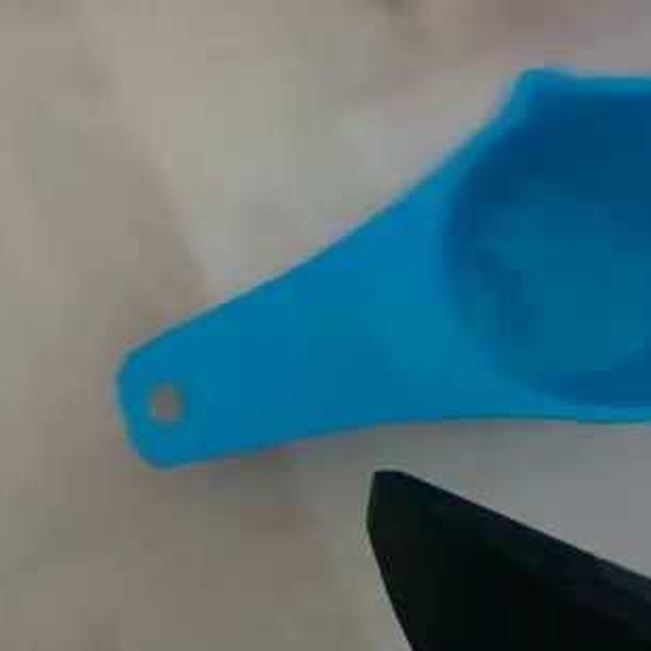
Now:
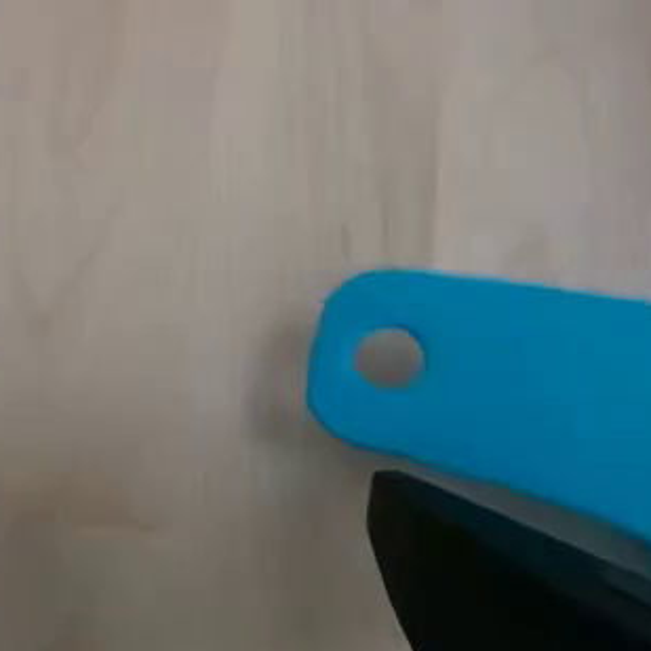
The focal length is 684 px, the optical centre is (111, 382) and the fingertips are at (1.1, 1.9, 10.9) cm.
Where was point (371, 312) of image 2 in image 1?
[145, 381]
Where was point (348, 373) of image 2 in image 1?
[150, 425]
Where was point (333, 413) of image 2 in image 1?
[153, 453]
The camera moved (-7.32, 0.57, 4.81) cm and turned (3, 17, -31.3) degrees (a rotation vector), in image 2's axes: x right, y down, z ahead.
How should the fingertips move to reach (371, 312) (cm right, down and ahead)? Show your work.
Match in image 1: (145, 381)
Lens distortion: small
Without the rotation = (145, 381) rotated by (-3, -17, 31.3) degrees = (-66, 379)
Parallax in x = -66 - 371 = -437 px
Pixels from centre = -66 - 111 = -177 px
Depth = (focal length * move right - pixels from centre * move ahead) / parallax = (684 * (-7.32) - (-177) * 4.81) / (-437) = (-5006.88 - (-851.37)) / (-437) = -4155.51 / (-437) = 9.5 cm
Right of the camera = (x - centre x) * depth / focal length = (371 - 111) * 9.5 / 684 = 3.6 cm
Down from the camera = (y - centre y) * depth / focal length = (312 - 382) * 9.5 / 684 = -1.0 cm
Offset = (right, down, depth) - fingertips = (3.6, -1.0, 9.5) - (1.1, 1.9, 10.9) = (2.5, -2.9, -1.4) cm
Between the fingers? no
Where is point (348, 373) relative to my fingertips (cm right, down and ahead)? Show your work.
Match in image 1: (150, 425)
Lens distortion: small
Without the rotation = (150, 425) rotated by (-3, -17, 31.3) degrees = (-86, 420)
Parallax in x = -86 - 348 = -434 px
Pixels from centre = -86 - 111 = -197 px
Depth = (focal length * move right - pixels from centre * move ahead) / parallax = (684 * (-7.32) - (-197) * 4.81) / (-434) = (-5006.88 - (-947.57)) / (-434) = -4059.31 / (-434) = 9.4 cm
Right of the camera = (x - centre x) * depth / focal length = (348 - 111) * 9.4 / 684 = 3.3 cm
Down from the camera = (y - centre y) * depth / focal length = (373 - 382) * 9.4 / 684 = -0.1 cm
Offset = (right, down, depth) - fingertips = (3.3, -0.1, 9.4) - (1.1, 1.9, 10.9) = (2.2, -2.0, -1.5) cm
Between the fingers? no
